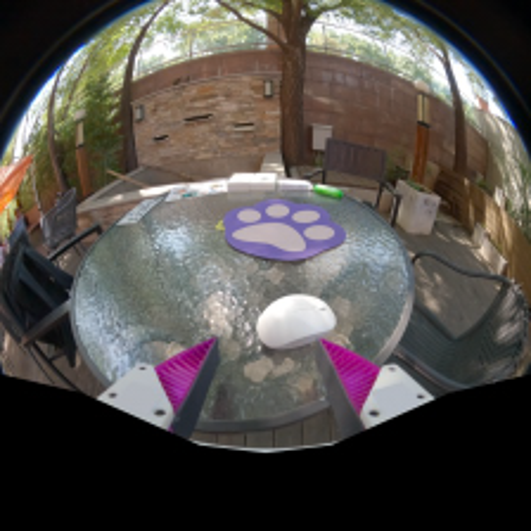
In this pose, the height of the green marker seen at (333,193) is 21 mm.
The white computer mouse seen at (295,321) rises 36 mm from the table.
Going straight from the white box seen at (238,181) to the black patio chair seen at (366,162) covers 1159 mm.
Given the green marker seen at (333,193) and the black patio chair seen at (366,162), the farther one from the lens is the black patio chair.
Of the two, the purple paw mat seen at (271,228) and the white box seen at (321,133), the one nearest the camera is the purple paw mat.
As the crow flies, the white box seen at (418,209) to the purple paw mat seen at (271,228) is 2140 mm.
